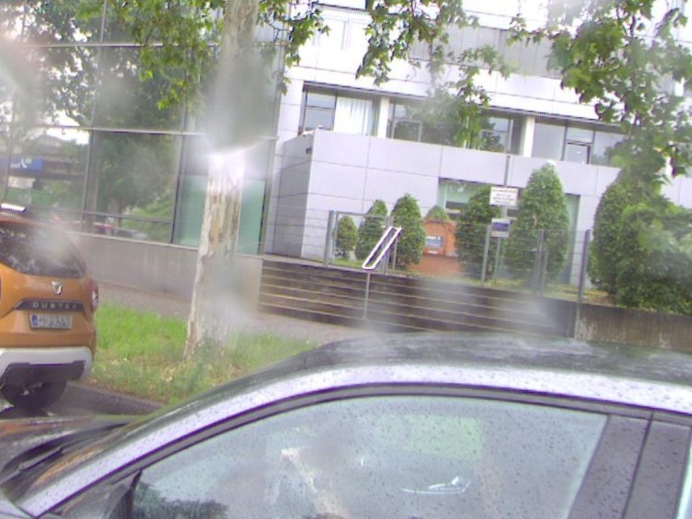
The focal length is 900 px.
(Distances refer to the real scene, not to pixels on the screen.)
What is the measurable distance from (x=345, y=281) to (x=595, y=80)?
1130cm

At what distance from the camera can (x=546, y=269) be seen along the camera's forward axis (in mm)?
19757

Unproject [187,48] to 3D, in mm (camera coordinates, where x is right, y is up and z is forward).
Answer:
(-2102, 2709, 11820)

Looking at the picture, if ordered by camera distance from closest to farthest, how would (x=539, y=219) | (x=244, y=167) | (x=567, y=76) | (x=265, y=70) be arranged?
1. (x=567, y=76)
2. (x=244, y=167)
3. (x=265, y=70)
4. (x=539, y=219)

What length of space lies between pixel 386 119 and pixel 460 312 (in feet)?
91.7

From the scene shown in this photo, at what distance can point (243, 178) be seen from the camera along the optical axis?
9953 mm

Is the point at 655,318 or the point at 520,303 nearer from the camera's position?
the point at 655,318

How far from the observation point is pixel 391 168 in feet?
128

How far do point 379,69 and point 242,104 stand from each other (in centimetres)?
331

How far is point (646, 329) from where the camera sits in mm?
16995

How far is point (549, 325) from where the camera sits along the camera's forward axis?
18.1 metres

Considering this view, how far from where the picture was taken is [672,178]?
32.0 feet

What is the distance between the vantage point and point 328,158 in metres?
38.2

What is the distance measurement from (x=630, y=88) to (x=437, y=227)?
24.6 m

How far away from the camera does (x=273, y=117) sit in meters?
19.3

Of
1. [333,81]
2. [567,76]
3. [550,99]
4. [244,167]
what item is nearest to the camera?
[567,76]

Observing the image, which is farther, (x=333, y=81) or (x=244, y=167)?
(x=333, y=81)

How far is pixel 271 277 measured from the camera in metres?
20.2

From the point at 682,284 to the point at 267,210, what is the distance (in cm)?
783

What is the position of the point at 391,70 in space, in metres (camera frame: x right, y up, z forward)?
(0.57, 2.48, 12.66)

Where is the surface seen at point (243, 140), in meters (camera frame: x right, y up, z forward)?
(-1.12, 1.26, 9.83)

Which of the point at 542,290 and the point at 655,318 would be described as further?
the point at 542,290

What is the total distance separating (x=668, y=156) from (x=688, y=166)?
270mm
